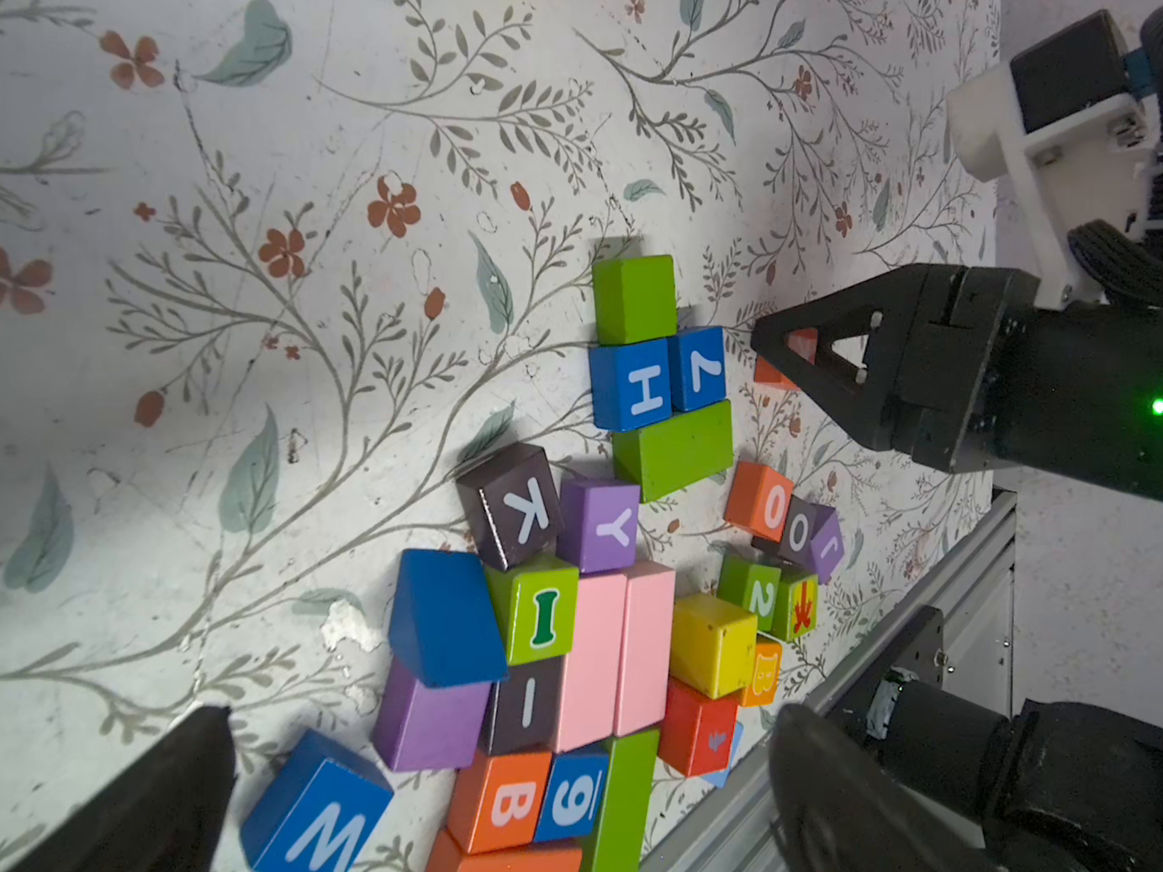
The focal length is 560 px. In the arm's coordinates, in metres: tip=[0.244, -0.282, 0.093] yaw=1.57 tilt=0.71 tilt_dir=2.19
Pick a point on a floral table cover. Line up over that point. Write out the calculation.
Floral table cover: pixel (193, 193)
Where the gripper would land: (348, 568)
Offset right in the picture ≈ -0.036 m
Offset up in the picture ≈ 0.100 m
Picture right, in the arm's axes = (cos(yaw), sin(yaw)) = (cos(1.57), sin(1.57)) = (0.001, 1.000)
Picture up, in the arm's axes = (-sin(yaw), cos(yaw)) = (-1.000, 0.001)
Move = offset right × picture right + offset up × picture up = -0.036 × (0.001, 1.000) + 0.100 × (-1.000, 0.001) = (-0.100, -0.036) m
New position = tip + move = (0.244, -0.282) + (-0.100, -0.036) = (0.144, -0.318) m
Length of the move = √((-0.100)² + (-0.036)²) = 0.106 m
Lined up before moving (within 0.02 m)? 0.106 ≥ 0.02, so no
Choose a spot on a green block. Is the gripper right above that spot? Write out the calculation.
Green block: pixel (681, 449)
Where the gripper would land: (348, 568)
Offset right in the picture ≈ 0.138 m
Offset up in the picture ≈ 0.024 m
Picture right, in the arm's axes = (cos(yaw), sin(yaw)) = (cos(1.57), sin(1.57)) = (0.001, 1.000)
Picture up, in the arm's axes = (-sin(yaw), cos(yaw)) = (-1.000, 0.001)
Move = offset right × picture right + offset up × picture up = 0.138 × (0.001, 1.000) + 0.024 × (-1.000, 0.001) = (-0.024, 0.138) m
New position = tip + move = (0.244, -0.282) + (-0.024, 0.138) = (0.220, -0.144) m
Length of the move = √((-0.024)² + 0.138²) = 0.140 m
Lined up (within 0.02 m)? 0.140 ≥ 0.02, so no
